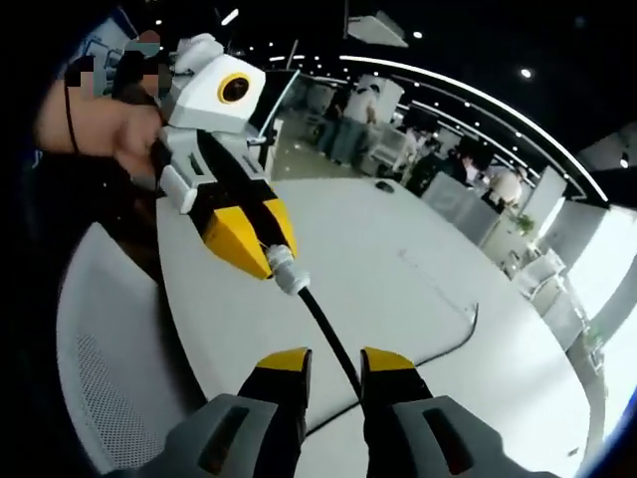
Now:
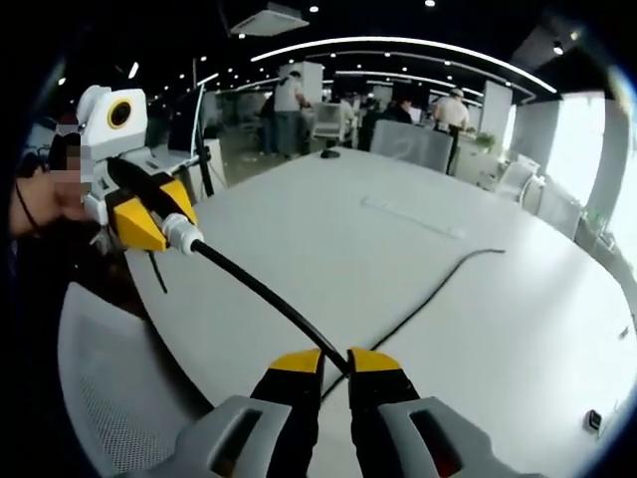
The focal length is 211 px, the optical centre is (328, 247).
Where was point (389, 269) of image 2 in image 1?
[403, 329]
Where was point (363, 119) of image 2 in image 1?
[422, 157]
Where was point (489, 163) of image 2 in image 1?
[519, 246]
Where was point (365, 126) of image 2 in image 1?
[421, 166]
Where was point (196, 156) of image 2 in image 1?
[263, 138]
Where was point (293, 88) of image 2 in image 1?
[367, 100]
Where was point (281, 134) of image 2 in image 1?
[339, 140]
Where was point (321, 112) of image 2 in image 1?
[387, 135]
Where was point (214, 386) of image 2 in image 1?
[215, 380]
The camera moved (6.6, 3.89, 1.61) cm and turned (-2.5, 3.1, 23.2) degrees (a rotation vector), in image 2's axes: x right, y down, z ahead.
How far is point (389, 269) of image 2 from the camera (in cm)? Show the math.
Match in image 1: (403, 329)
Lens distortion: too large to triangulate
Depth ~ 39.0 cm
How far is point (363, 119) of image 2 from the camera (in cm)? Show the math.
Match in image 1: (422, 157)
Lens distortion: too large to triangulate
Depth ~ 237.6 cm
